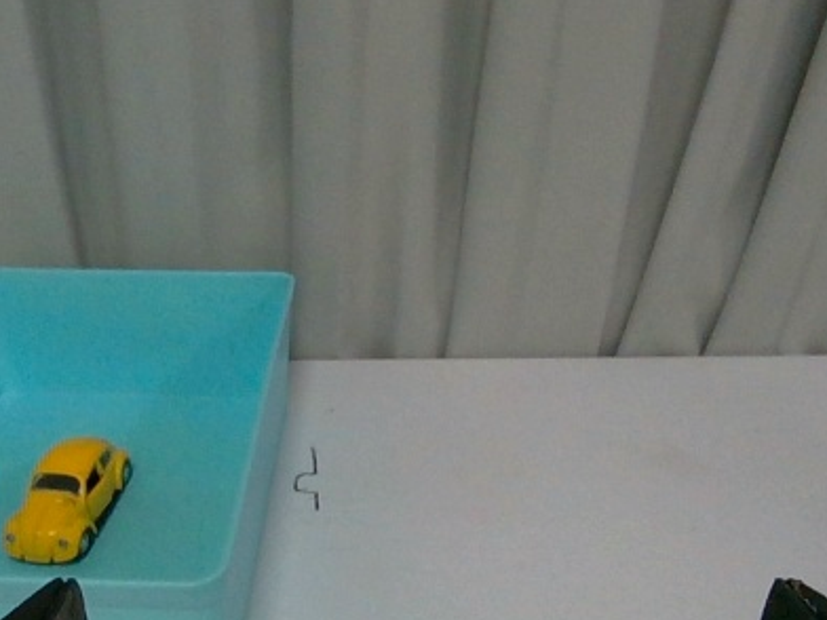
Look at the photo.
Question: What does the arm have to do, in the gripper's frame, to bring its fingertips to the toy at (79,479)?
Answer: 14.9 cm left; 19.7 cm down; 30.5 cm forward.

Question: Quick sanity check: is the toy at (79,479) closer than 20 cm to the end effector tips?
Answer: No.

